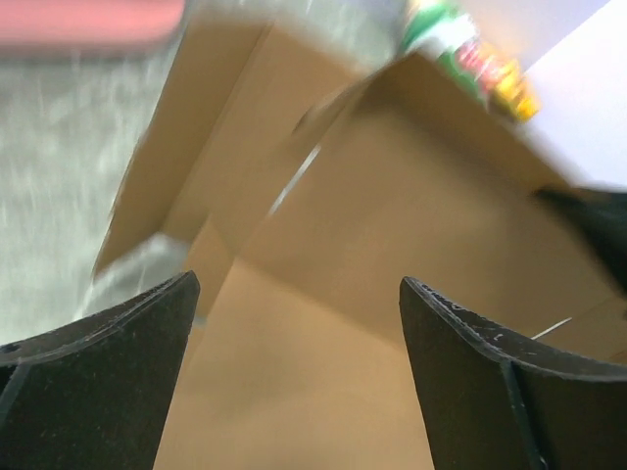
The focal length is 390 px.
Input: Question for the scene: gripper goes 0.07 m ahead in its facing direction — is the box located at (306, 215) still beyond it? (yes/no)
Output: Yes
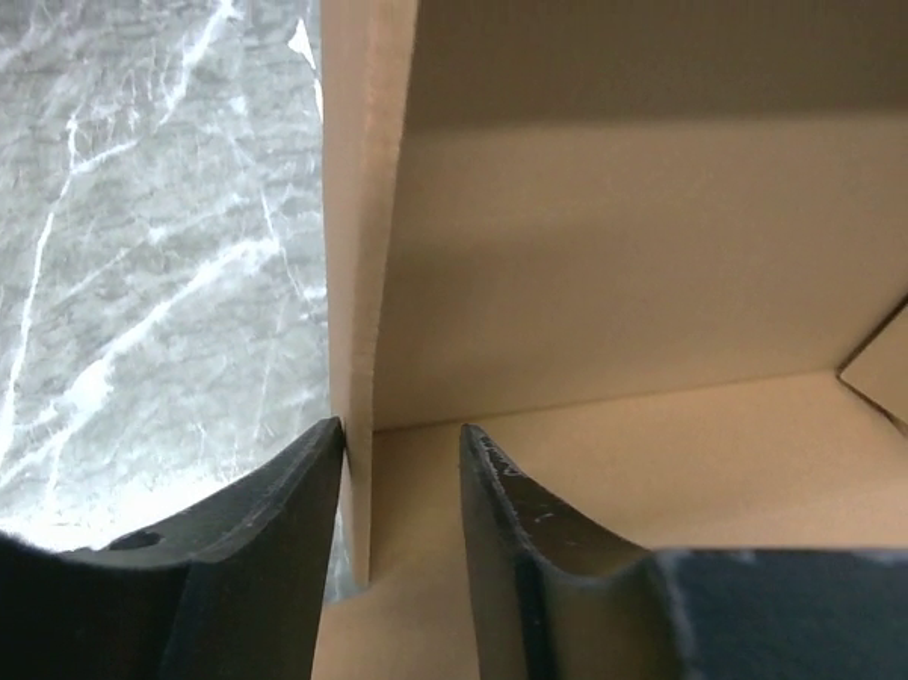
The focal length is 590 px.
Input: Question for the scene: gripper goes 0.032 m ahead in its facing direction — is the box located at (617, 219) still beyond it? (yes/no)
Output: Yes
